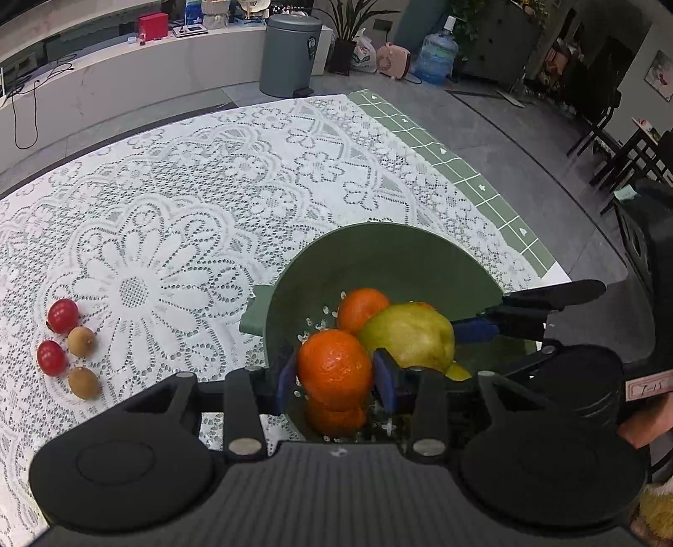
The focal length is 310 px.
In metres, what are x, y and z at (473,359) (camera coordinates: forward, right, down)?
(0.252, 0.119, 0.069)

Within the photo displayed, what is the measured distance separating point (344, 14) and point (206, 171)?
1.721 m

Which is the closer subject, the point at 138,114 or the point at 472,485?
the point at 472,485

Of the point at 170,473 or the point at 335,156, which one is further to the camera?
the point at 335,156

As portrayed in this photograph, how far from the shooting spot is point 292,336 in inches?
9.27

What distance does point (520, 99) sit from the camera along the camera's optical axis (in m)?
2.614

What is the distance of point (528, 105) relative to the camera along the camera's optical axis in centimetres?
261.5

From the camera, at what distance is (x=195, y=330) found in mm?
250

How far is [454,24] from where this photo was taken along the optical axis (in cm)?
160.0

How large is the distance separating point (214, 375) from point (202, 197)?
0.678 ft

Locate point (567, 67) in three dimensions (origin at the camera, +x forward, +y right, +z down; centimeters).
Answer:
(265.5, 316.0, -293.7)

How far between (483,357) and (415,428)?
20.7 cm

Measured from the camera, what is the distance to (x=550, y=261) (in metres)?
0.420

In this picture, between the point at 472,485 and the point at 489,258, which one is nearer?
the point at 472,485

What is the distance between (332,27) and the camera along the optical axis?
1.420 meters

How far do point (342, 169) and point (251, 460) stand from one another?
40.1 centimetres

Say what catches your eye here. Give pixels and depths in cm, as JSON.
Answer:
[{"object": "orange tangerine", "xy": [335, 366], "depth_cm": 14.1}, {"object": "green colander bowl", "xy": [379, 253], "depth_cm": 26.5}, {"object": "grey bin", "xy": [290, 55], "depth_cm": 113.1}, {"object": "green grid mat", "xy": [463, 168], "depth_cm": 49.2}]

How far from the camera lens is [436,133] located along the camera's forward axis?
57.25 inches
